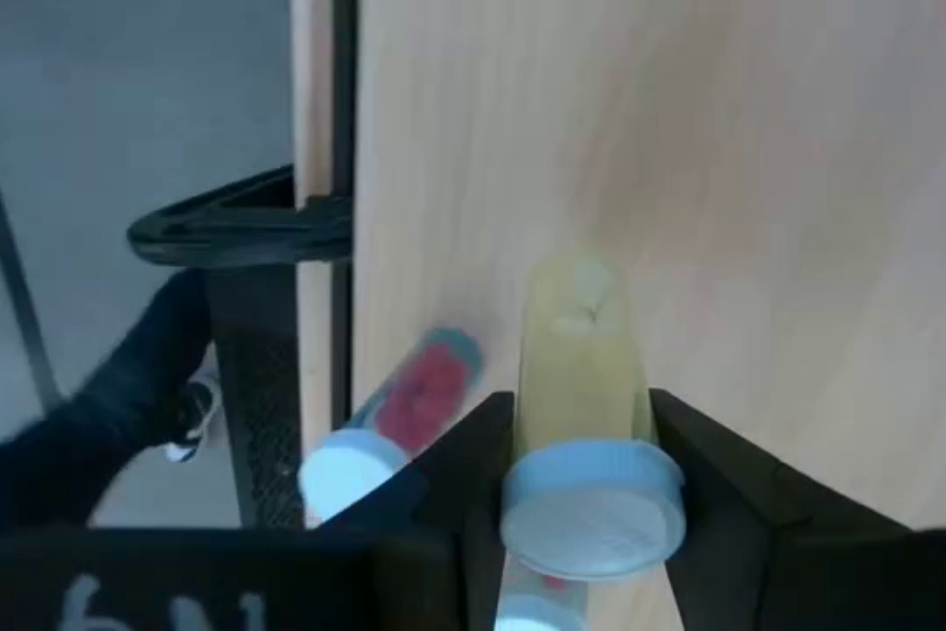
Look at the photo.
The white cap located at (594, 517) measures 2.4 centimetres across.
The estimated depth of the white cap located at (594, 517) from the camera is 7.6 centimetres.
